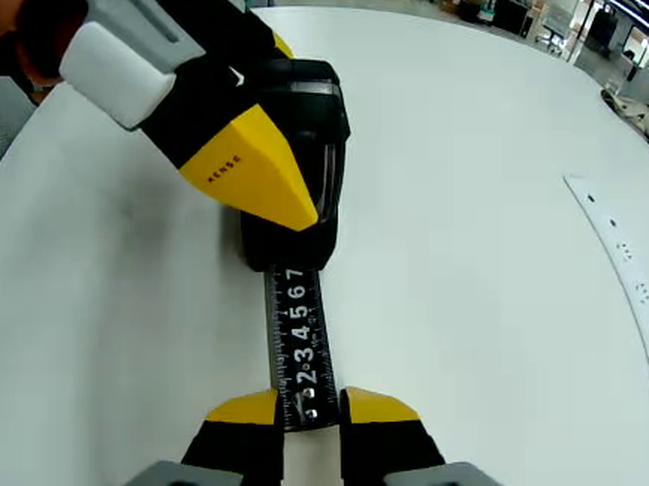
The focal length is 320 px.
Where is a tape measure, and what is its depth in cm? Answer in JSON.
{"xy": [301, 361], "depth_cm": 11.8}
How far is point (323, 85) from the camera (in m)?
0.113
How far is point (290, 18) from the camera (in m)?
0.393
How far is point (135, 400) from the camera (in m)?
0.116
